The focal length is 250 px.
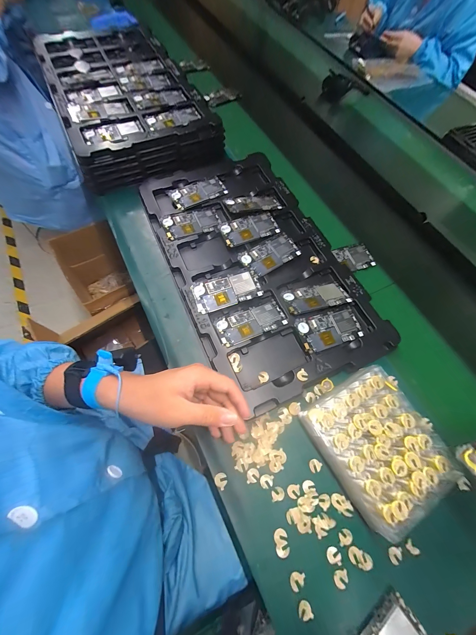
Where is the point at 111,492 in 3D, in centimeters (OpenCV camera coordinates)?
(-14.3, 19.8, 28.0)

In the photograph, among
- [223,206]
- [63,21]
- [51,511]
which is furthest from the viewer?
[63,21]

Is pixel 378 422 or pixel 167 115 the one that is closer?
pixel 378 422

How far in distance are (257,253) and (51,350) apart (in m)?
0.382

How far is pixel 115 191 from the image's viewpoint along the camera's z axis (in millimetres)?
574

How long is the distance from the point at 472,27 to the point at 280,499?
65.07 inches

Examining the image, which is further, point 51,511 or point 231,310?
point 231,310

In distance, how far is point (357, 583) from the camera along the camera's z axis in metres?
0.320

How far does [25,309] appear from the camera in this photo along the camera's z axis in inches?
47.11

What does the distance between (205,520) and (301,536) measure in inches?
8.41

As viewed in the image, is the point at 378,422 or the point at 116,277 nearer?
the point at 378,422

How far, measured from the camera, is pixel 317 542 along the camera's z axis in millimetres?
335

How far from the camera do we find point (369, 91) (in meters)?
0.879

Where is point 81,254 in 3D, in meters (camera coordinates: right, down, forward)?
(-0.687, -0.275, 1.088)

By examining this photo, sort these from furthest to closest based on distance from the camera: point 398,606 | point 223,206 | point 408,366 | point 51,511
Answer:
point 223,206 → point 408,366 → point 398,606 → point 51,511

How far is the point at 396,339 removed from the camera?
461 millimetres

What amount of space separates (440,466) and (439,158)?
97.7 cm

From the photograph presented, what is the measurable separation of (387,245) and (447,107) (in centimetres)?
97.7

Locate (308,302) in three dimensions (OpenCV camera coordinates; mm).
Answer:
(131, -28, 458)

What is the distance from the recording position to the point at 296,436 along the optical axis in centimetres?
38.7

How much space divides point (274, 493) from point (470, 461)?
0.248 metres

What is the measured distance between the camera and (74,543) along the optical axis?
0.702ft

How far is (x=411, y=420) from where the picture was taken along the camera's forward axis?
0.356 meters
